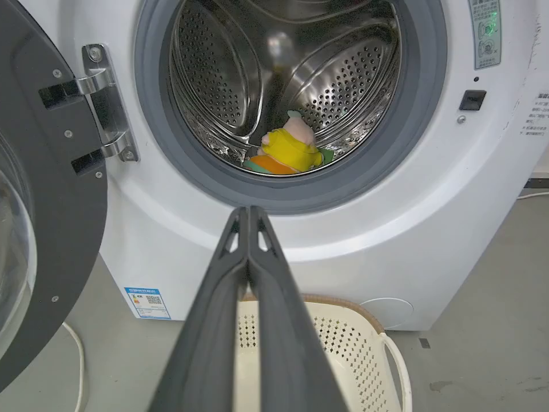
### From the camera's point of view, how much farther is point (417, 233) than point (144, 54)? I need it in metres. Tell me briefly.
Just about 0.125 m.

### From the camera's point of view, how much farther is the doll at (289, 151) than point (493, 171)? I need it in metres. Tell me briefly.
Just about 0.185 m.

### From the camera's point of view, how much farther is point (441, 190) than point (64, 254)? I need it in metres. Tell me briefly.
Just about 0.074 m.

